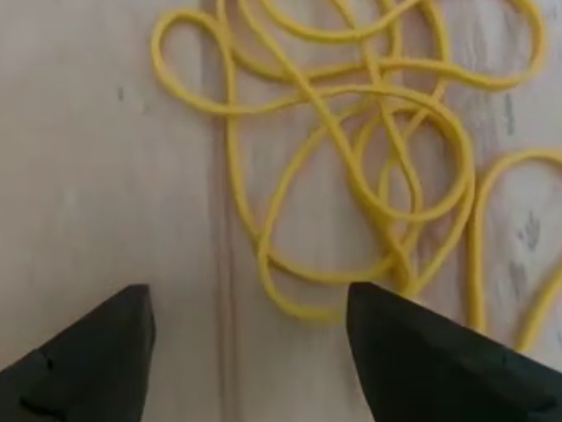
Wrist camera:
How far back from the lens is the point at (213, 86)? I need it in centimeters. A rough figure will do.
11 cm

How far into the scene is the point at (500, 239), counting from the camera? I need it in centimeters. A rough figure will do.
13 cm

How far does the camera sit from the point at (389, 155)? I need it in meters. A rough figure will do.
0.12 m

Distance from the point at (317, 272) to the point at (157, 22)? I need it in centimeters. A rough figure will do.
6 cm

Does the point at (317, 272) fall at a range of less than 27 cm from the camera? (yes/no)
Yes

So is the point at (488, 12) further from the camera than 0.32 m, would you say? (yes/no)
No

